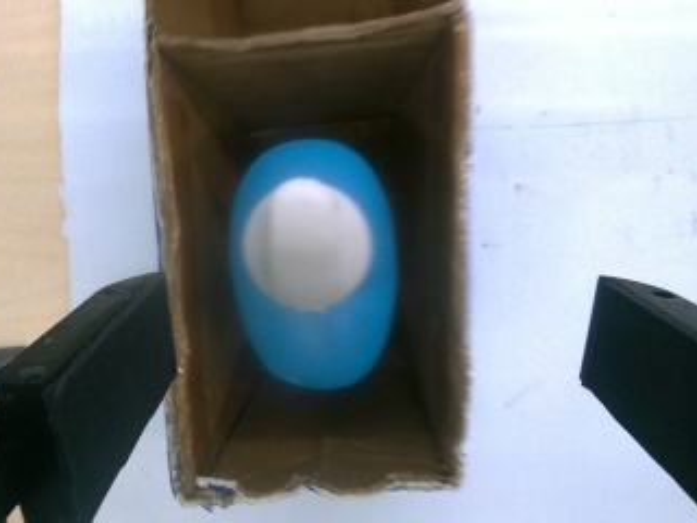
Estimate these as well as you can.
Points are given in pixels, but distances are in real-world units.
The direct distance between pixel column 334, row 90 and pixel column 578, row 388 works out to 246 millimetres.
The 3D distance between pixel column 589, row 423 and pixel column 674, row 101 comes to 217 millimetres.
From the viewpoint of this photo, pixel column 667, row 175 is 313 millimetres away.
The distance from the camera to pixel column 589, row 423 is 314 millimetres.
